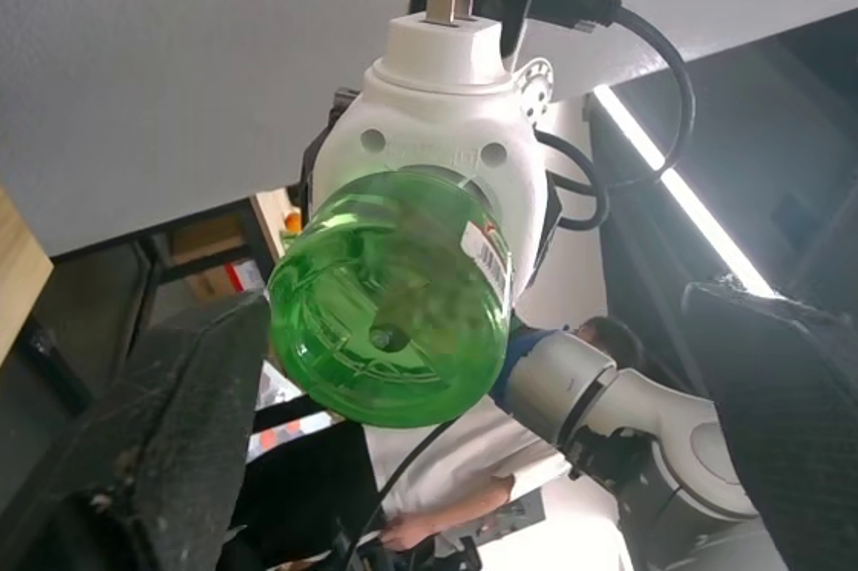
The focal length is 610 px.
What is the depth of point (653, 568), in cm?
29.9
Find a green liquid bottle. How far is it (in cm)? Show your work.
Location: (389, 294)
Edges: (389, 172), (389, 426)
Size in the image = 426 - 172 = 254 px
True size ≈ 5.1 cm
Distance from the camera = focal length × true size / size in the image = 610 × 5.1 / 254 = 12.2 cm
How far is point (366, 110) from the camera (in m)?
0.14
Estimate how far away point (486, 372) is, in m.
0.11
